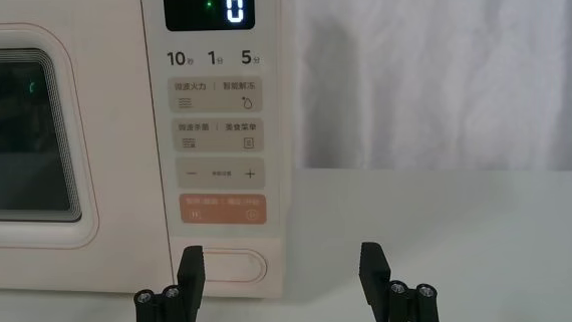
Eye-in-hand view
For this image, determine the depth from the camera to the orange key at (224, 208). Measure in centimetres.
26.9 cm
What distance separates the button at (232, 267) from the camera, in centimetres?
28.4 cm
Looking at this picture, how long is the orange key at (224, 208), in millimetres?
59 mm
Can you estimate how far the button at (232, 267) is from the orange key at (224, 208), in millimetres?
49 mm
